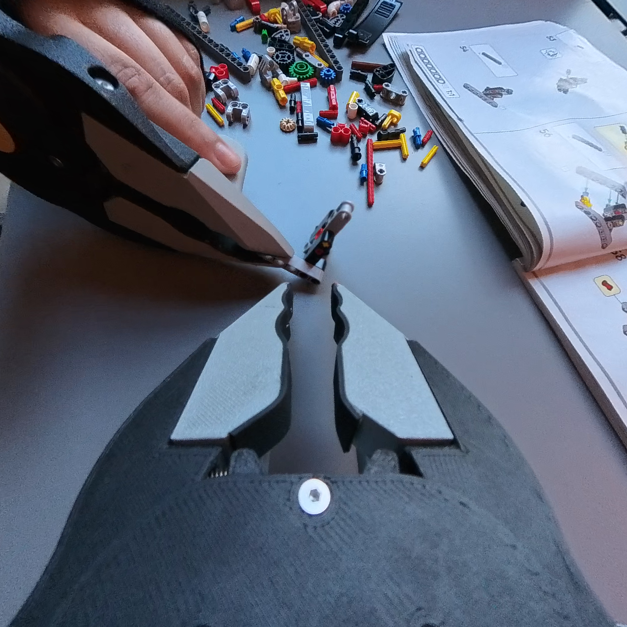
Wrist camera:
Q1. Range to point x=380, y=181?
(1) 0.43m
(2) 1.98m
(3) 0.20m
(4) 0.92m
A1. (3) 0.20m

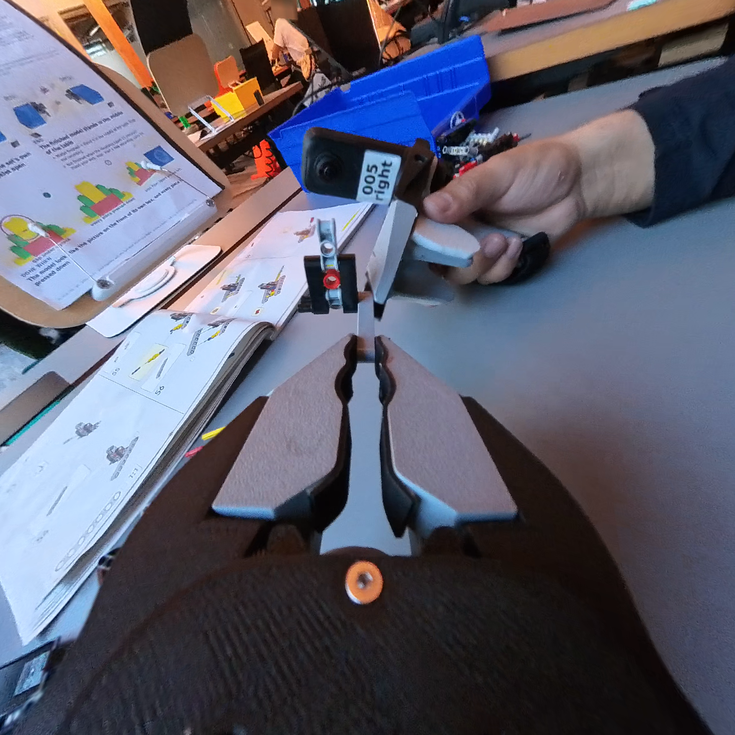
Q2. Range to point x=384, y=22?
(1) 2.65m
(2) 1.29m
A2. (1) 2.65m

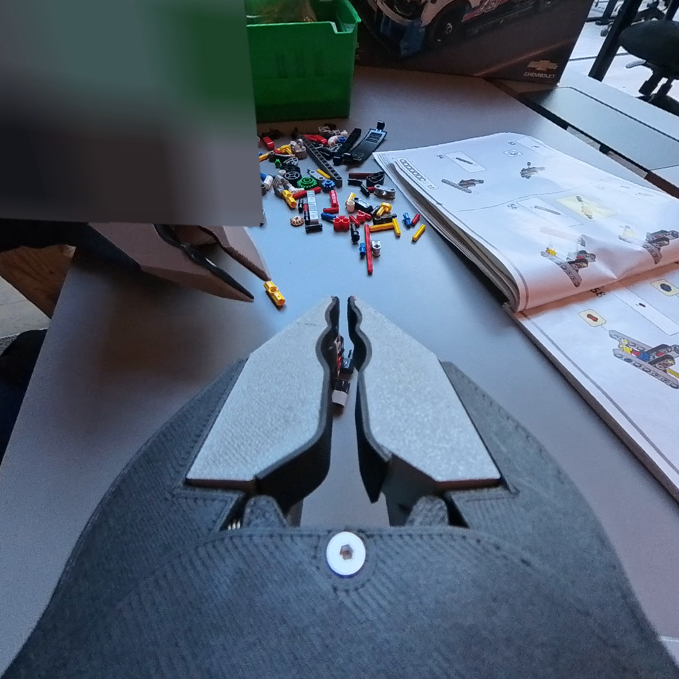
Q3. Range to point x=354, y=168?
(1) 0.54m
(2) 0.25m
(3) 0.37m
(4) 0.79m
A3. (3) 0.37m

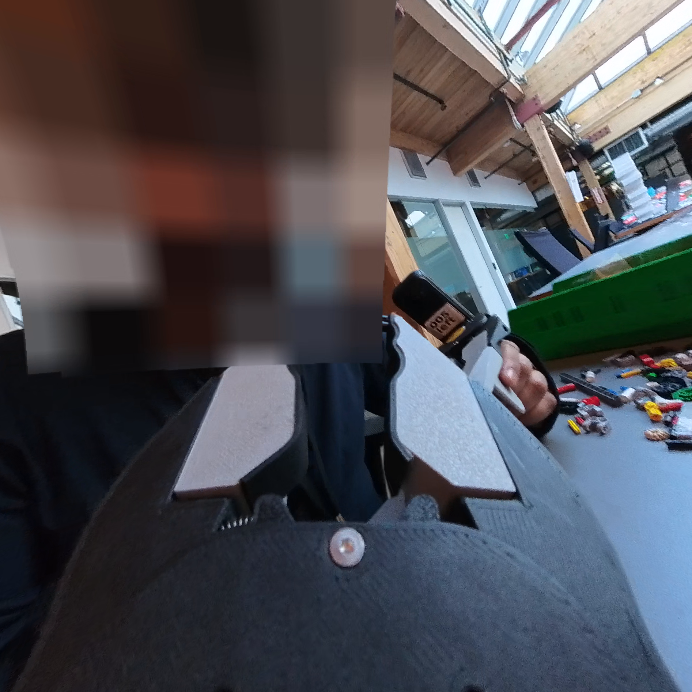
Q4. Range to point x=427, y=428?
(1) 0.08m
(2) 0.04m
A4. (1) 0.08m

